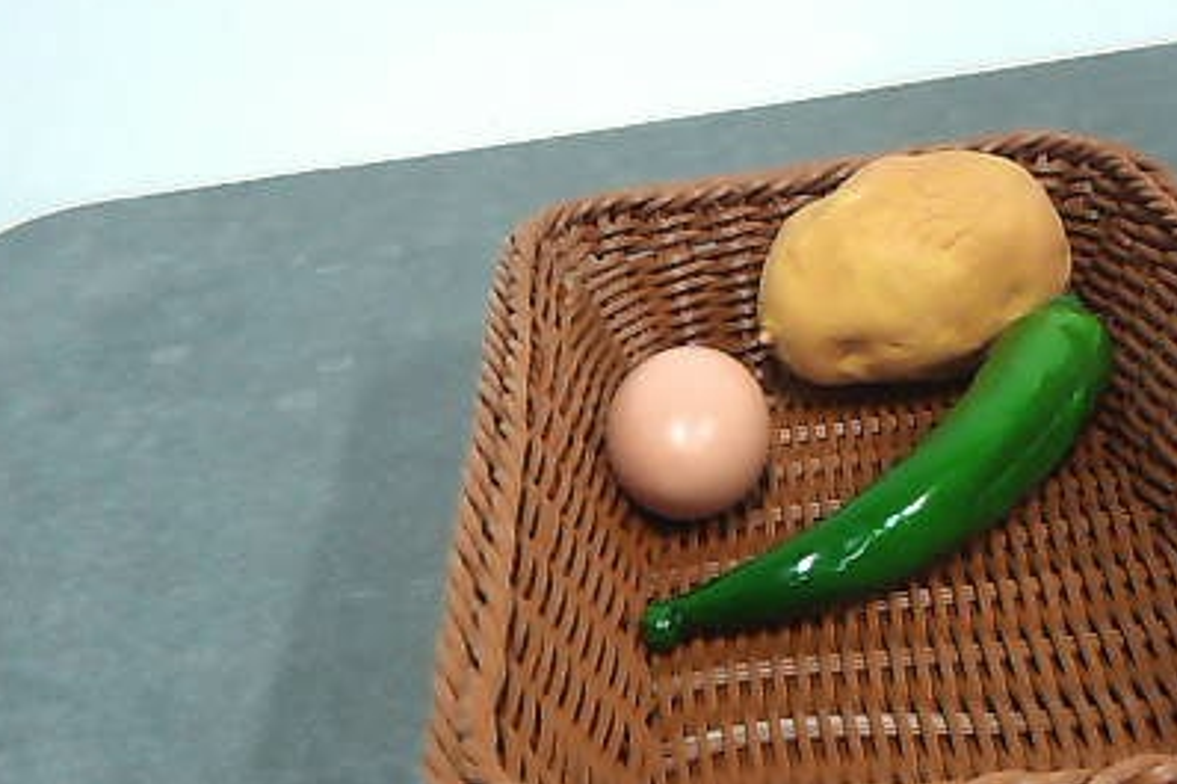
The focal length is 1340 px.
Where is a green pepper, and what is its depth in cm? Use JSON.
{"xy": [909, 483], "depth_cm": 31.9}
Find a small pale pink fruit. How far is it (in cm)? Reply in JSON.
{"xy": [690, 427], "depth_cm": 33.8}
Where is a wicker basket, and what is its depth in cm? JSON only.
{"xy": [569, 587], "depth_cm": 29.4}
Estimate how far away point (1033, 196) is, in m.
0.384
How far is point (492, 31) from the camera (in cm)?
66.8
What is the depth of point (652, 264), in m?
0.433
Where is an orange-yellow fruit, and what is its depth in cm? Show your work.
Location: (912, 267)
Endpoints: (777, 358), (1035, 180)
Span in pixels = √((1035 - 777)² + (358 - 180)²) = 313 px
Physical span ≈ 8.9 cm
Distance from the camera = focal length × physical span / span in pixels = 1340 × 8.9 / 313 = 38.1 cm
